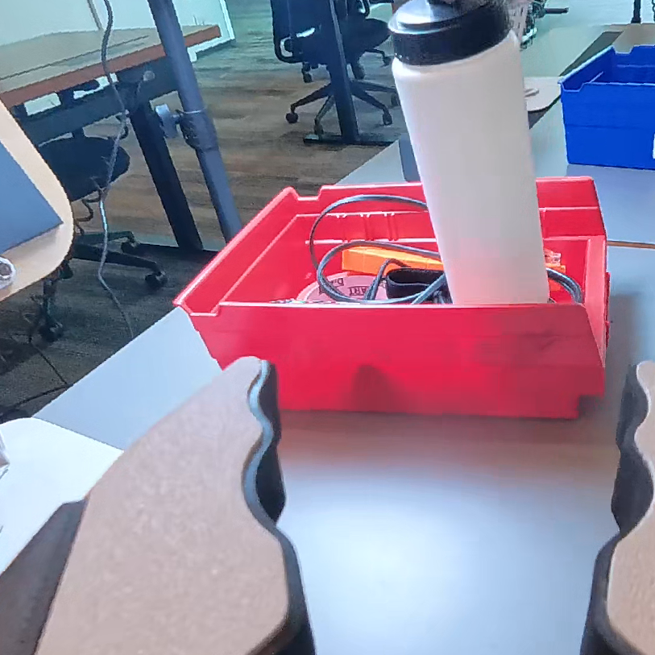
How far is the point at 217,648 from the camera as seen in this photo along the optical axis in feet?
0.225

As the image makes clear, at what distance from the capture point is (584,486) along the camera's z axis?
381 millimetres

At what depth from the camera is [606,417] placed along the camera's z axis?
1.408 feet

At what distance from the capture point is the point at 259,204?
308.3 centimetres
